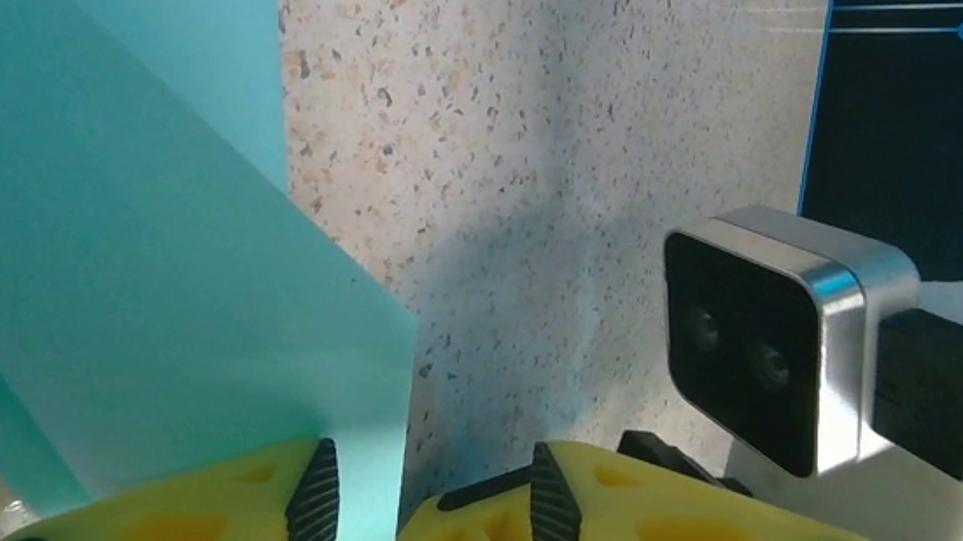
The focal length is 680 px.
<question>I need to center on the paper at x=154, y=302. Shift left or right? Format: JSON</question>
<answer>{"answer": "left"}</answer>
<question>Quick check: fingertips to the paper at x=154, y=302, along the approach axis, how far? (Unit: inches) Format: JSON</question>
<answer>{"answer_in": 0.4}</answer>
